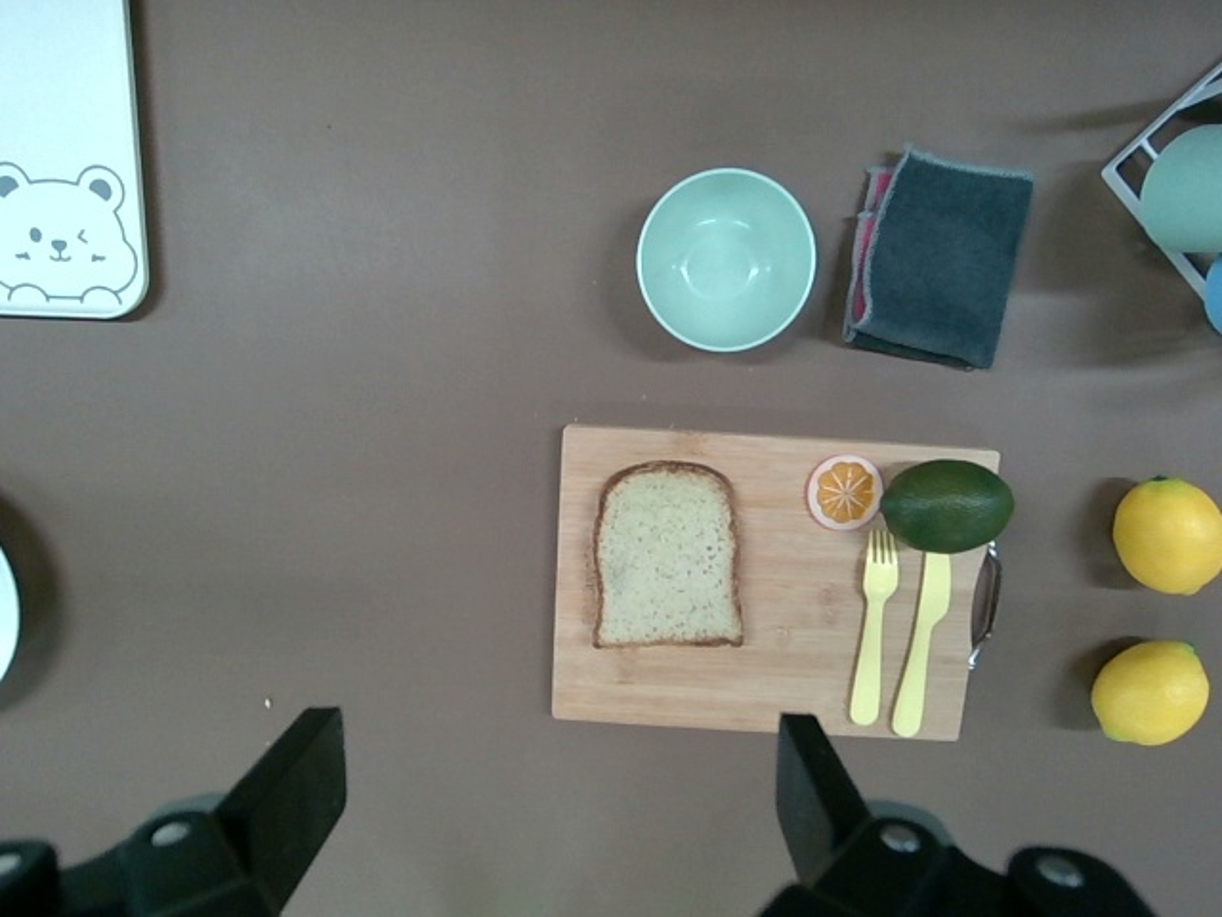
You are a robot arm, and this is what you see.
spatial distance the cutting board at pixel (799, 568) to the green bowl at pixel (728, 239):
25cm
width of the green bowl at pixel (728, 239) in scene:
12cm
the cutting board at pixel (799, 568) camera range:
57cm
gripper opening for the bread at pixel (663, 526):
11cm
